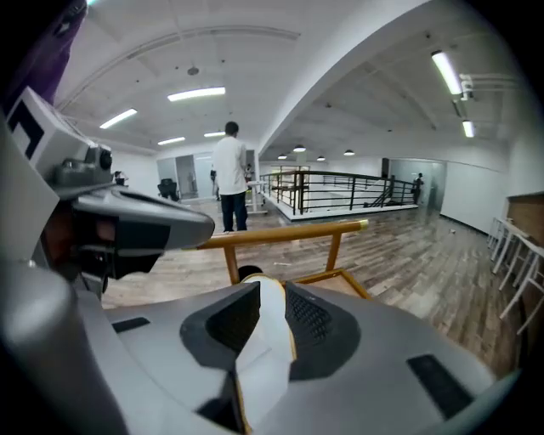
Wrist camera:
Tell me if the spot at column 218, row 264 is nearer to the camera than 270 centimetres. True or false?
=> True
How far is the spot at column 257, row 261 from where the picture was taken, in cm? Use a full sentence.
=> Along the camera's viewing axis, the spot at column 257, row 261 is 140.3 centimetres out.
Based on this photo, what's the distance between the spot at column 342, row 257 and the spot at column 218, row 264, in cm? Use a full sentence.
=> The estimated distance from the spot at column 218, row 264 to the spot at column 342, row 257 is 143.5 centimetres.
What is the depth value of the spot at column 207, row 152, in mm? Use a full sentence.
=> In this image, the depth of the spot at column 207, row 152 is roughly 4980 millimetres.
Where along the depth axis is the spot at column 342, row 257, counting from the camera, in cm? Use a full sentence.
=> From the viewpoint of this photo, the spot at column 342, row 257 is 136.9 centimetres away.
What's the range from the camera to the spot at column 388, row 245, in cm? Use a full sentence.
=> In camera coordinates, the spot at column 388, row 245 has a depth of 151.3 centimetres.
